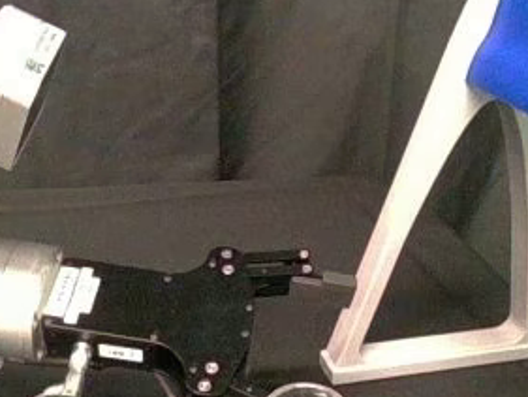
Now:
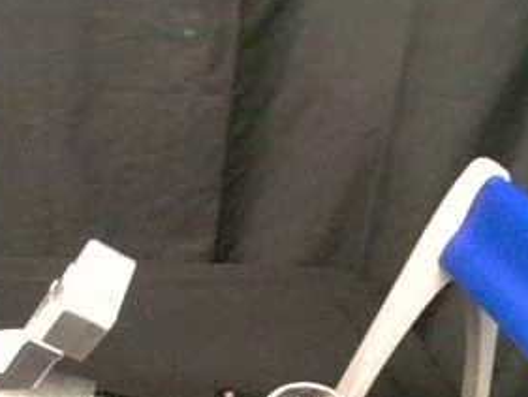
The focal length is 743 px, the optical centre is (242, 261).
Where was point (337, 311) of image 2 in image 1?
[359, 214]
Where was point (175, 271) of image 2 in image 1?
[175, 190]
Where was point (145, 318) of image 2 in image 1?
[145, 236]
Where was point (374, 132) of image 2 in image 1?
[381, 12]
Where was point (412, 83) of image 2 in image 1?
out of view
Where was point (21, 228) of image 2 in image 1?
hidden
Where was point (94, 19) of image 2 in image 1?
out of view
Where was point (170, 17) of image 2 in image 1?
out of view
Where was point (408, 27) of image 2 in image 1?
out of view
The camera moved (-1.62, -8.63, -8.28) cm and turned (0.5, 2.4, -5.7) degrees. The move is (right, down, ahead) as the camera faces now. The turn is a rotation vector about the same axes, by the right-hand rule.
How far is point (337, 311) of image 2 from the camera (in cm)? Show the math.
Match in image 1: (359, 214)
Lens distortion: small
Corrected for the turn = (359, 214) rotated by (-0.5, -2.4, 5.7) degrees = (331, 231)
Disparity in y = 231 - 311 = -80 px
Pixels from centre = 231 - 261 = -30 px
Depth = (focal length * move down - pixels from centre * move ahead) / disparity = (743 * (-8.63) - (-30) * (-8.28)) / (-80) = (-6412.09 - 248.4) / (-80) = -6660.49 / (-80) = 83.3 cm
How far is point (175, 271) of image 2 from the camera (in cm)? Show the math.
Match in image 1: (175, 190)
Lens distortion: small
Corrected for the turn = (175, 190) rotated by (-0.5, -2.4, 5.7) degrees = (151, 188)
Disparity in y = 188 - 271 = -83 px
Pixels from centre = 188 - 261 = -73 px
Depth = (focal length * move down - pixels from centre * move ahead) / disparity = (743 * (-8.63) - (-73) * (-8.28)) / (-83) = (-6412.09 - 604.44) / (-83) = -7016.53 / (-83) = 84.5 cm
